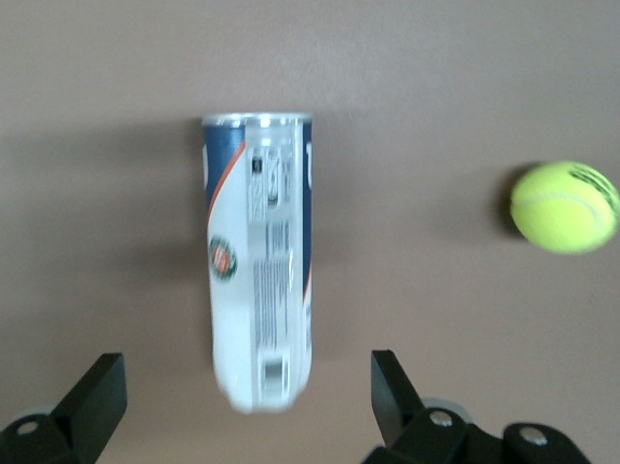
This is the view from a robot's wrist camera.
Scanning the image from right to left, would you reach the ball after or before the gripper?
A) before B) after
A) before
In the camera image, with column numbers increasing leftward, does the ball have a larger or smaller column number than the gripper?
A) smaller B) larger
A) smaller
